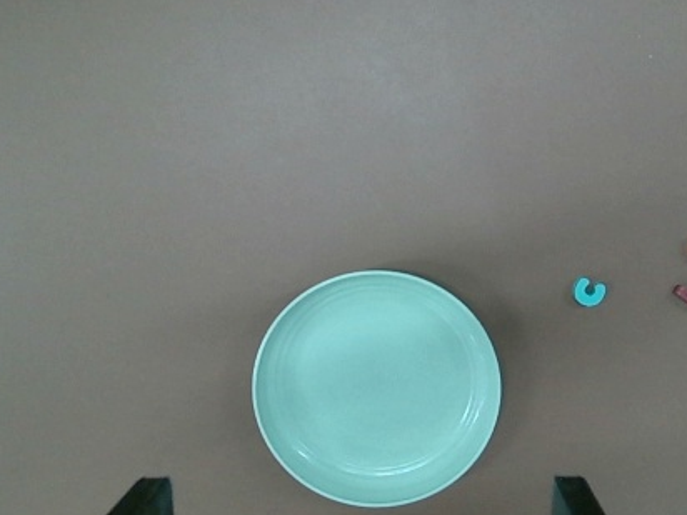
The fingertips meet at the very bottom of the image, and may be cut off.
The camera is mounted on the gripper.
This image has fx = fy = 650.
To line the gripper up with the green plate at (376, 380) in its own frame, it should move 0.6 inches left and 3.1 inches down.
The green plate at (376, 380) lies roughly 14.6 inches from the fingertips.
